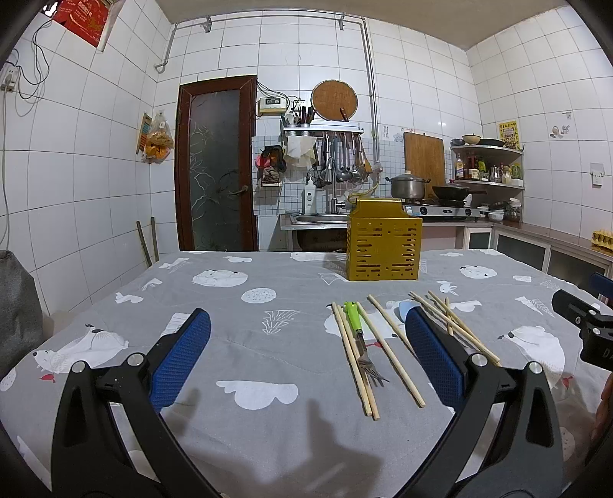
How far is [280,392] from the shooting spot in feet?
0.625

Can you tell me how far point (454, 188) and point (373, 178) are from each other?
2.078 ft

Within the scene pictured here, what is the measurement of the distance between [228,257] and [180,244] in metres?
1.356

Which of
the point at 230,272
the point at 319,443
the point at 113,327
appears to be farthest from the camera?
the point at 230,272

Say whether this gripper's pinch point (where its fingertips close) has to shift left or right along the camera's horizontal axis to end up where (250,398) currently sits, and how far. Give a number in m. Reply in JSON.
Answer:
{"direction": "left", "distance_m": 0.051}

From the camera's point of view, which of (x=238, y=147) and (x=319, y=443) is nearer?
(x=319, y=443)

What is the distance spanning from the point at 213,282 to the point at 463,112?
257.7 cm

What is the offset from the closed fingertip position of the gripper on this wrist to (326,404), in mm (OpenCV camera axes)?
(18, 108, 45)

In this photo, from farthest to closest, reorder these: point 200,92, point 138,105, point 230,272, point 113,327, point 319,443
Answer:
point 200,92
point 138,105
point 230,272
point 113,327
point 319,443

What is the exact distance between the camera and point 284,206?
172.5cm

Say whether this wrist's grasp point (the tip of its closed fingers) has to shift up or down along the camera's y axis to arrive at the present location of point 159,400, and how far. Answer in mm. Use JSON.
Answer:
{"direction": "down", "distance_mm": 17}

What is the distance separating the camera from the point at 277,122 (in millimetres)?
1580

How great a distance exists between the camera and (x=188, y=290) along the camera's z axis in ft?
1.327

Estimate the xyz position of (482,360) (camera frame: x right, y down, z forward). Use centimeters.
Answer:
(5.9, 3.9, 5.6)

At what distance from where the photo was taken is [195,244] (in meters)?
1.737

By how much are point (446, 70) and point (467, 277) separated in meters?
2.438

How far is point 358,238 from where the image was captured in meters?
0.452

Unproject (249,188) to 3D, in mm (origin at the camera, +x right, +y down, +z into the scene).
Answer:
(-420, -407, 1671)

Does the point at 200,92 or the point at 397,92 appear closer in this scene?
the point at 200,92

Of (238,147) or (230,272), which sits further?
(238,147)

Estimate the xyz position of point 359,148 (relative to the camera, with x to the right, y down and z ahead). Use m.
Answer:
(0.396, -0.717, 1.645)

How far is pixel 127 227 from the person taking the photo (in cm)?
125.9

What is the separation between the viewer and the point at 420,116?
5.538ft

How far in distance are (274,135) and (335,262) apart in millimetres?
1357

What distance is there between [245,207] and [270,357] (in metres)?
1.564

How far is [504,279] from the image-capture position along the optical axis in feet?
1.317

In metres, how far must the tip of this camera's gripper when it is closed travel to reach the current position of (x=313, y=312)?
0.227
